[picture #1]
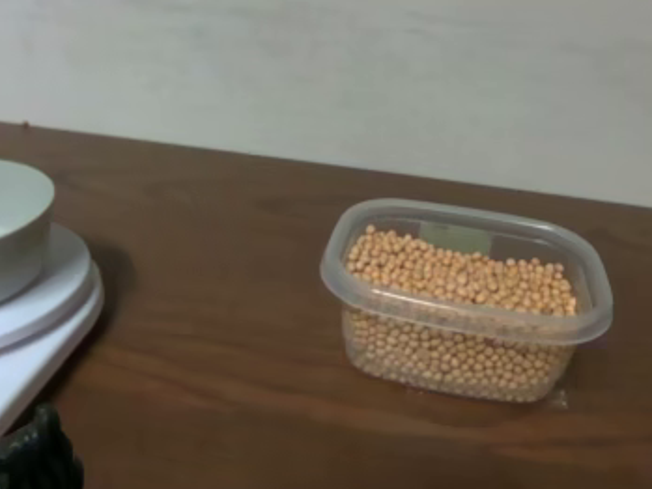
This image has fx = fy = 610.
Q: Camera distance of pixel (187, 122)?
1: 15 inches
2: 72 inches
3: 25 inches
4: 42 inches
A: 3
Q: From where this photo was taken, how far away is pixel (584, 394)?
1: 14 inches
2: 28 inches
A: 1
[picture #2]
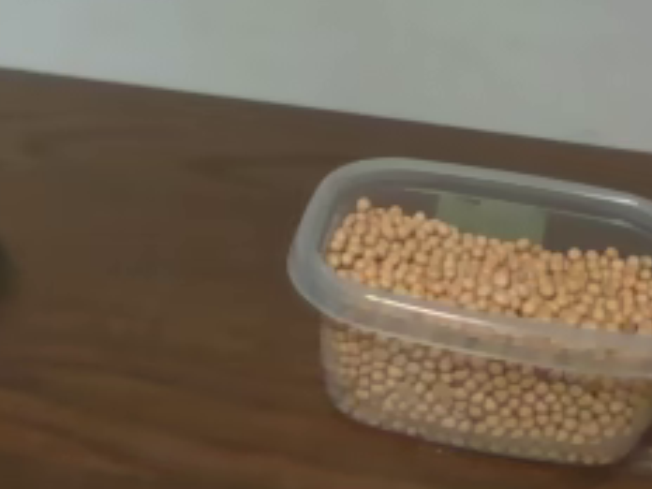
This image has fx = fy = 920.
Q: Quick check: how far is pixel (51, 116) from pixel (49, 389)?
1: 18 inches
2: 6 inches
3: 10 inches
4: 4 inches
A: 3
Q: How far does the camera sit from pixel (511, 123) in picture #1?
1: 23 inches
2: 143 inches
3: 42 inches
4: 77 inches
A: 1
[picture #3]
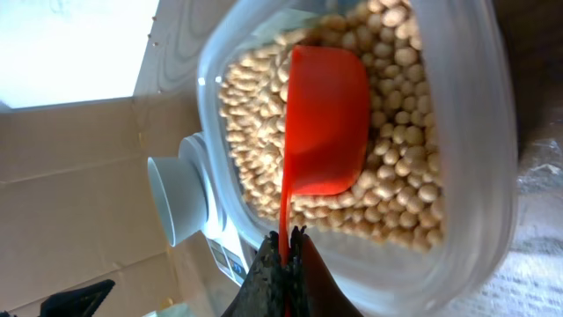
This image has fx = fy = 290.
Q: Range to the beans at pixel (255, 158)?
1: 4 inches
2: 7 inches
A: 2
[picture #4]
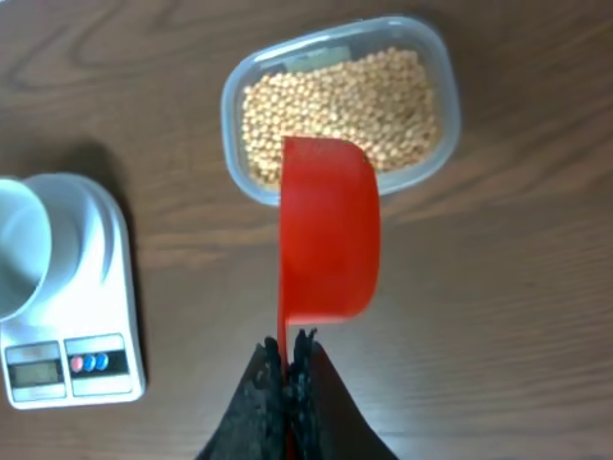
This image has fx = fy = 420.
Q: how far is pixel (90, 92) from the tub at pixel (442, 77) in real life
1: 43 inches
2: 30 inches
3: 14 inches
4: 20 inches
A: 3
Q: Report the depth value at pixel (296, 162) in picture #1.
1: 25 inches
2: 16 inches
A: 1
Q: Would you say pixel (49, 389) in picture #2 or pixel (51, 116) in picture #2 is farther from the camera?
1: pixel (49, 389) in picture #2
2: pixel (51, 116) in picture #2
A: 2
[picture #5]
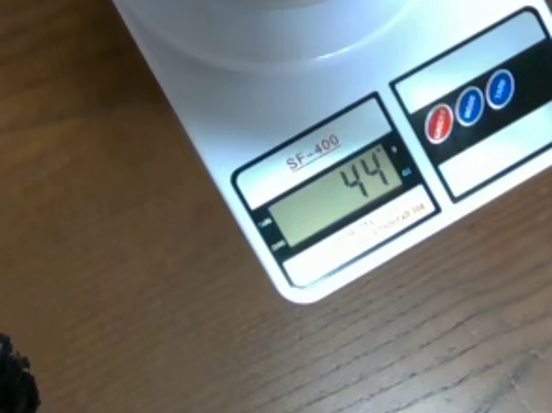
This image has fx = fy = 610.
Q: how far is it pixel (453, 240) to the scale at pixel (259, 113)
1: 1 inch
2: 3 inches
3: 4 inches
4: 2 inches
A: 3
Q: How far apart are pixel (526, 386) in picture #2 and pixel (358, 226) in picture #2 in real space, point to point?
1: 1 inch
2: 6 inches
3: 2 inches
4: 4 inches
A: 4
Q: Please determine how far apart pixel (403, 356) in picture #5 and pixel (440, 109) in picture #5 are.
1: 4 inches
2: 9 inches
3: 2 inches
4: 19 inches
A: 1
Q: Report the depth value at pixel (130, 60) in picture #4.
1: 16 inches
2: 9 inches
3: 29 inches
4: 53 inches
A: 1
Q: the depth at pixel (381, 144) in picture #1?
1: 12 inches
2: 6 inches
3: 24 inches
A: 3
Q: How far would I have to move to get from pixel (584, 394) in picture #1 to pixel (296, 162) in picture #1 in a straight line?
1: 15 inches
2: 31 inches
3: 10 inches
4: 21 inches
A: 1
